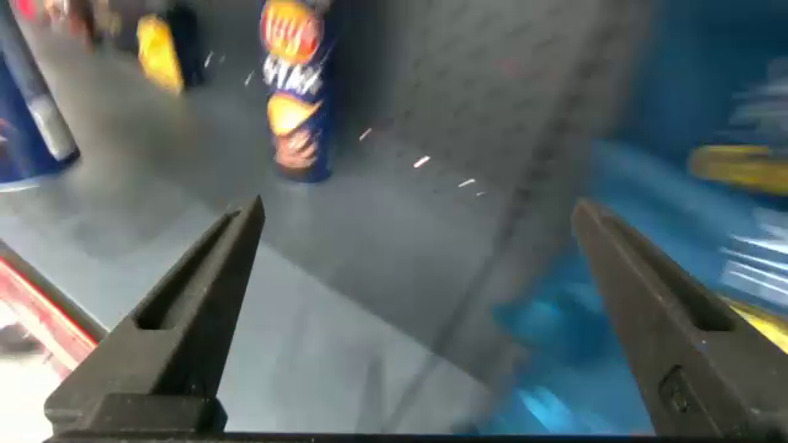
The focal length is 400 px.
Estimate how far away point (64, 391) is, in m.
0.063
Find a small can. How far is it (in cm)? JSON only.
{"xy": [297, 22], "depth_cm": 29.5}
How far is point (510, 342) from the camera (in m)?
0.339
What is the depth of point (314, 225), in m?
0.393
